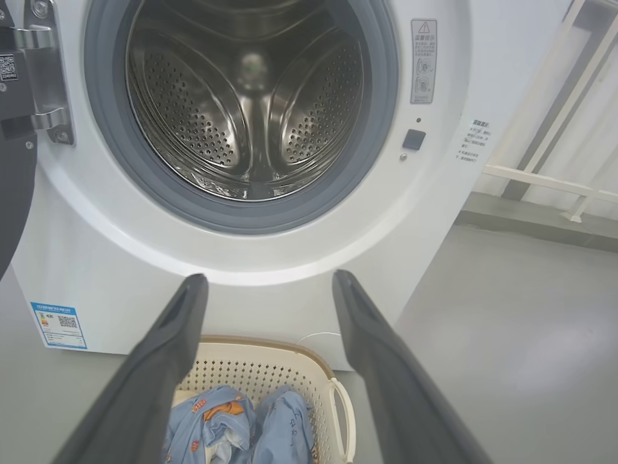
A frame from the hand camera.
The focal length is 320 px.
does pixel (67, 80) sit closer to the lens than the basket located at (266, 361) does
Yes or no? yes
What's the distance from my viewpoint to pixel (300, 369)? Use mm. 497 millimetres
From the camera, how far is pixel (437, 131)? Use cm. 37.5 centimetres
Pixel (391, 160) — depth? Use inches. 15.4 inches
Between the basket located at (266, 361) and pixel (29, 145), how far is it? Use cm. 41.3 centimetres
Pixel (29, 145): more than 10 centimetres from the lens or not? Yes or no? yes
